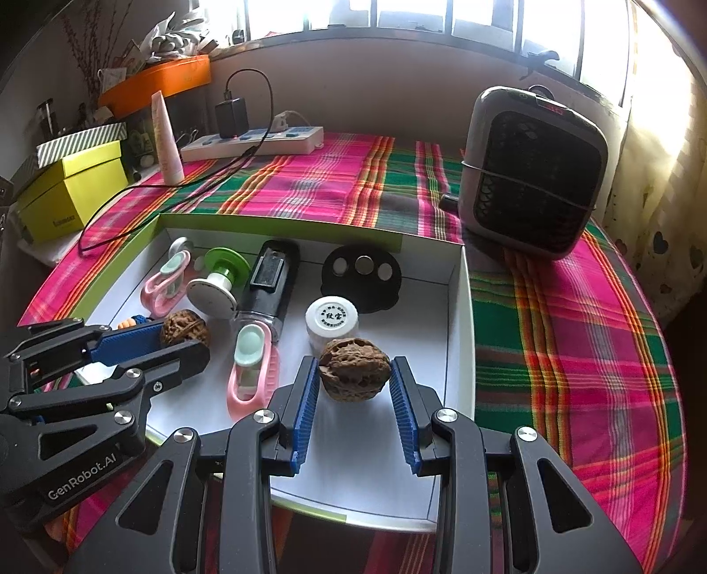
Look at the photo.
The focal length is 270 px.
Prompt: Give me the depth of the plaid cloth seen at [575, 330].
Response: 150 mm

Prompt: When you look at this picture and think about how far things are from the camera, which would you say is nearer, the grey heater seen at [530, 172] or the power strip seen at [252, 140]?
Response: the grey heater

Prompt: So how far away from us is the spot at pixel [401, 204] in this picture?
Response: 241 mm

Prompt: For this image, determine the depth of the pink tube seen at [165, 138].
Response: 258 mm

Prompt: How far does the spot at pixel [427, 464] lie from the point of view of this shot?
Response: 64 mm

